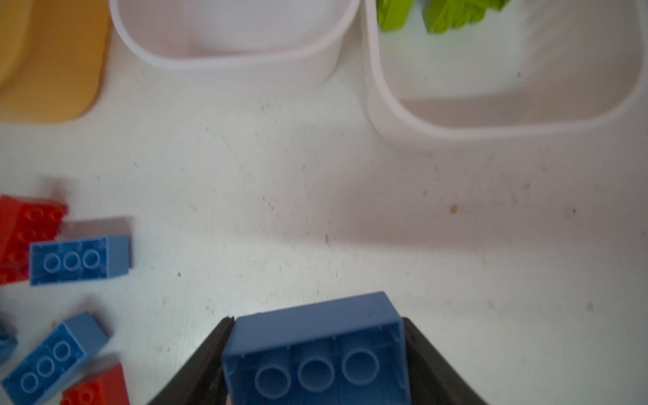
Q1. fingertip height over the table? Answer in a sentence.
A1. The drop is 9.8 cm.

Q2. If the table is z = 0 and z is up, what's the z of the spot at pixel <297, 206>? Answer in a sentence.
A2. It's 0.0 cm up.

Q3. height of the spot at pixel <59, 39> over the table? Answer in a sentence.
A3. It's 4.5 cm up.

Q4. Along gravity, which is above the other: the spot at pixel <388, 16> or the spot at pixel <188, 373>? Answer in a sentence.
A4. It's the spot at pixel <188, 373>.

